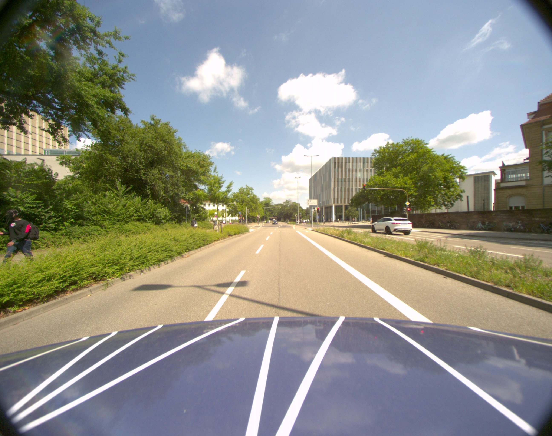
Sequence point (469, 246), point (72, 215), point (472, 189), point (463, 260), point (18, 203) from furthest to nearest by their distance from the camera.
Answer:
point (472, 189), point (469, 246), point (72, 215), point (18, 203), point (463, 260)

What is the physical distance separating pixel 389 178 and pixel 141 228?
3271 centimetres

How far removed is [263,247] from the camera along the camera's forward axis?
11.6m

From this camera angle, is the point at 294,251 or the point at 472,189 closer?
the point at 294,251

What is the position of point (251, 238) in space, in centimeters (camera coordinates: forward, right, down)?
(1689, -223, 161)

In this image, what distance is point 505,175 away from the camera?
33477 millimetres

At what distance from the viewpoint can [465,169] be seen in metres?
30.2

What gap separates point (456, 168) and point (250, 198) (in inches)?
1878

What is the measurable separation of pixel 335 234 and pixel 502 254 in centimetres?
866

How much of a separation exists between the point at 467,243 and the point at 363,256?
1026cm

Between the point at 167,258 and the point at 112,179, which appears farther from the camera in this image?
the point at 112,179

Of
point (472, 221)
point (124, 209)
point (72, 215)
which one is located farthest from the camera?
point (472, 221)

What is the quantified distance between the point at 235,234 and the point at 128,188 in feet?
36.0

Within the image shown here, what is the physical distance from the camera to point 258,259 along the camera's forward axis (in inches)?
321

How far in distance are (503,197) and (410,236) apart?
89.0ft

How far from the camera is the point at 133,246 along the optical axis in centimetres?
627

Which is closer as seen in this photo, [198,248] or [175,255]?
[175,255]

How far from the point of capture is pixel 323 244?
38.3 ft

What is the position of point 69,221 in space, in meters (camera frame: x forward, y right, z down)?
(11.68, -12.53, 0.08)

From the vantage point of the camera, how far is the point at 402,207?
38295 millimetres

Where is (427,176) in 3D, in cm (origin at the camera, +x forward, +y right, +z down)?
(3029, 2352, -684)

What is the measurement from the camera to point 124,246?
6.24 metres

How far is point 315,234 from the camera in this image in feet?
61.7
